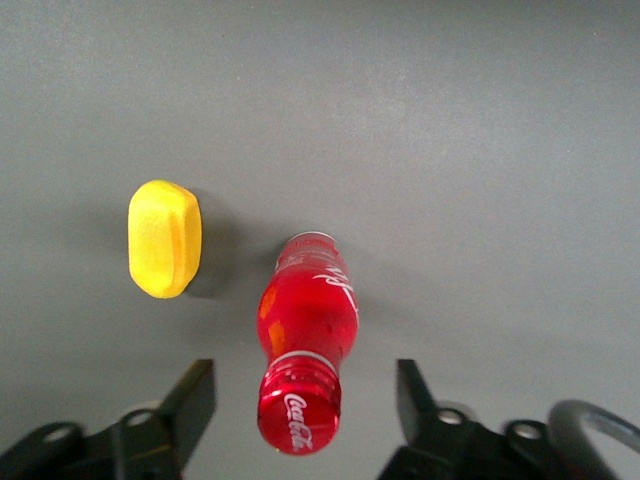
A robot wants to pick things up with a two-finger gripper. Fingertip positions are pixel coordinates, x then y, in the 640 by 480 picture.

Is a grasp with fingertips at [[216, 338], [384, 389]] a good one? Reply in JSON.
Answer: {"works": true}

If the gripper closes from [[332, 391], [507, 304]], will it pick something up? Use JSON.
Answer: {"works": false, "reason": "finger_hits_object"}

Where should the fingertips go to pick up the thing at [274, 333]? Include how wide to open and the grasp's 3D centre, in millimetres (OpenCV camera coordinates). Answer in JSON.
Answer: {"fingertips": [[236, 349], [365, 352]], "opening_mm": 47, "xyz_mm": [-9, 41, 142]}

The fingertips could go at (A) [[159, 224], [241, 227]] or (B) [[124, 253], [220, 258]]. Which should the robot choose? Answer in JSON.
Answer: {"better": "B", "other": "finger_hits_object"}

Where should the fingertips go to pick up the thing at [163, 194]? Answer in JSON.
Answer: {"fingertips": [[112, 230], [232, 255]]}

